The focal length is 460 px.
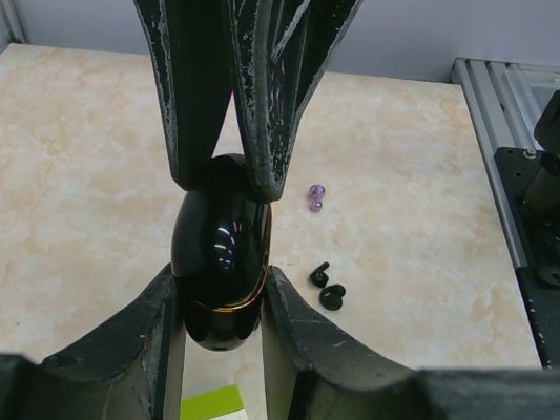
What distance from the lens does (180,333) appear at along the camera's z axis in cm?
11.3

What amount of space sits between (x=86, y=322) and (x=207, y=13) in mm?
342

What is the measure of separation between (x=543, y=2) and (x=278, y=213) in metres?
0.500

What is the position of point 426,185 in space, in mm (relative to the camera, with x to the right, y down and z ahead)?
(166, -28, 551)

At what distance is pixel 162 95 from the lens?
12.2 cm

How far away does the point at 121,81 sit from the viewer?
0.644 m

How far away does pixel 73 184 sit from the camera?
50.1cm

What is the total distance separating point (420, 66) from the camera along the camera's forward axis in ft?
2.494

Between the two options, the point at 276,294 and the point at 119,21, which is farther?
the point at 119,21

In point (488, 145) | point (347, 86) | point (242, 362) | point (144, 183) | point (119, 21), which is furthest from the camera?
point (119, 21)

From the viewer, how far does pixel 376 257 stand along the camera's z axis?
18.64 inches

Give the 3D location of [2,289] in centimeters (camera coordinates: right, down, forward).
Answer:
(-26.6, 7.6, 40.3)

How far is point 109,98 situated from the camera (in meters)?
0.616

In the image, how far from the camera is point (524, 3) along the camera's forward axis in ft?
2.242

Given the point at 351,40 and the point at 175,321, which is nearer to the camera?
the point at 175,321

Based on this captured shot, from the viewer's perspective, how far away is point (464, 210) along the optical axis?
530 mm

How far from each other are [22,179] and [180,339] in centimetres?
47.9

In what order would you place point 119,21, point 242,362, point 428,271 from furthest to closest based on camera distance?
1. point 119,21
2. point 428,271
3. point 242,362

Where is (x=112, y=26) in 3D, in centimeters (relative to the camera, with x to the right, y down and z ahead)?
(-28.0, -30.7, 73.3)

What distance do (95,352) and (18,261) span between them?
42.0cm

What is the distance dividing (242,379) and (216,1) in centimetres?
31.4

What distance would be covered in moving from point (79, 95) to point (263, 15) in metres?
0.593

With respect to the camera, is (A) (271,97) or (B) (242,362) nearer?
(A) (271,97)
